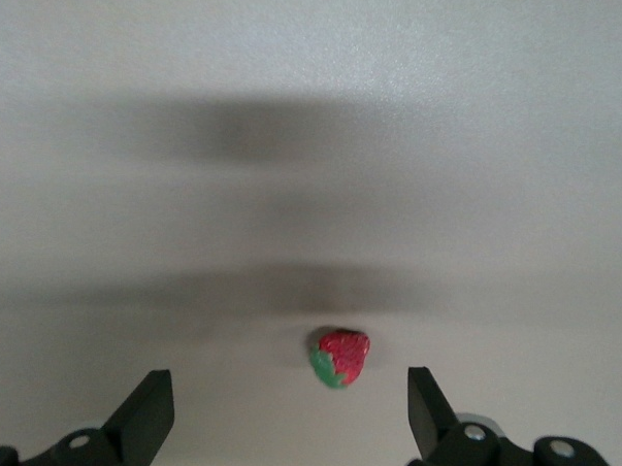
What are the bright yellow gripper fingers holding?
Nothing; the fingers are black.
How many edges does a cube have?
Twelve edges
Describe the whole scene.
A small red and green object that looks like a strawberry rests on a plain, pale surface. Two dark gripper fingers reach in from the bottom corners, and blurry shadows stretch across the surface behind the object.
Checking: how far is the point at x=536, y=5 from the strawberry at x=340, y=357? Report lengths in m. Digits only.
0.210
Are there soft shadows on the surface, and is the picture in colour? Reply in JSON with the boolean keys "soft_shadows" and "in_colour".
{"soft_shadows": true, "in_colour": true}
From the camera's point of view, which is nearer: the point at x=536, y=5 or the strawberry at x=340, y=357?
point at x=536, y=5
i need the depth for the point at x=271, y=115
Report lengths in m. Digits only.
0.207
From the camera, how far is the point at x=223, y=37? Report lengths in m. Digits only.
0.195
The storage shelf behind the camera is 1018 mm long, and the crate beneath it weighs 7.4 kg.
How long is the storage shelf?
The storage shelf is 1018 mm long.
